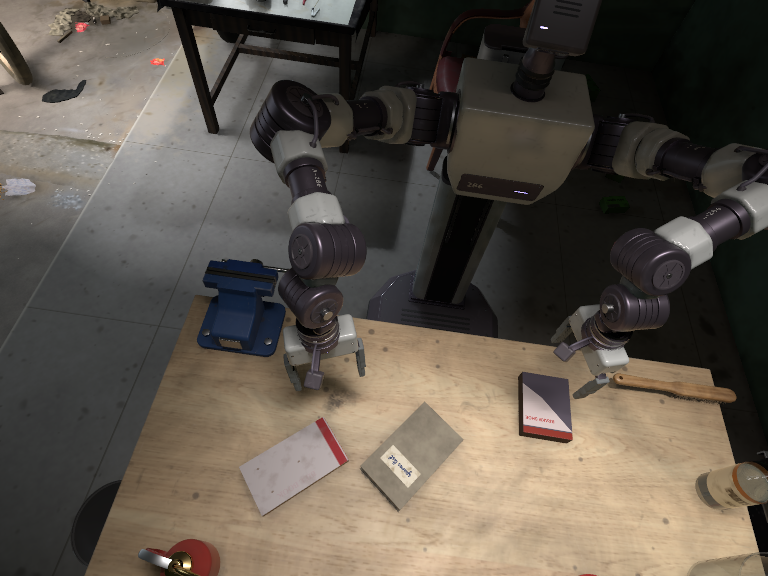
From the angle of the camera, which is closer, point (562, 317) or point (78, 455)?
point (78, 455)

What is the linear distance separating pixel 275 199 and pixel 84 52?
174.0 centimetres

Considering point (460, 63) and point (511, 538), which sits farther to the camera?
point (460, 63)

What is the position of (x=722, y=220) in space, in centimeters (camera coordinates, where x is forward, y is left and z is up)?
(63.5, -46.4, 9.3)

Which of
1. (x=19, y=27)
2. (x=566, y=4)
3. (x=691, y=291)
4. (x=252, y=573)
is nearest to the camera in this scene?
(x=566, y=4)

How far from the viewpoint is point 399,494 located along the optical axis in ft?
2.78

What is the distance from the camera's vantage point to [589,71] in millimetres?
3238

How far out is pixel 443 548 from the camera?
2.736 feet

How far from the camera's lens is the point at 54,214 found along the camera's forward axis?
2.24 metres

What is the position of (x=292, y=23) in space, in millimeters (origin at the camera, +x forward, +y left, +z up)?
(1979, 391, 1130)

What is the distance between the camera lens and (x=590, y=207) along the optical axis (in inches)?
100.48

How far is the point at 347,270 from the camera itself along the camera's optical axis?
61.0 cm

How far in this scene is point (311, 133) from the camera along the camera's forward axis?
664mm

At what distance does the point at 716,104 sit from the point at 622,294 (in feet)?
8.55

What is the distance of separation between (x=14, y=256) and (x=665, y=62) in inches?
156.34

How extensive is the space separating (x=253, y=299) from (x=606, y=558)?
83.0cm

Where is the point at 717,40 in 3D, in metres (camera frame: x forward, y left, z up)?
(2.620, -1.886, 1.400)

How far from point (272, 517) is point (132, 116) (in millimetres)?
2591

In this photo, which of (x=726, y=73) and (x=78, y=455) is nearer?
(x=78, y=455)

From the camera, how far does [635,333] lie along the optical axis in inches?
84.76

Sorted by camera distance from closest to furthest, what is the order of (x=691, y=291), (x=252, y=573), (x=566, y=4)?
(x=566, y=4) < (x=252, y=573) < (x=691, y=291)

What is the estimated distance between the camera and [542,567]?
0.83 m

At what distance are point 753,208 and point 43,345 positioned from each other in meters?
2.30
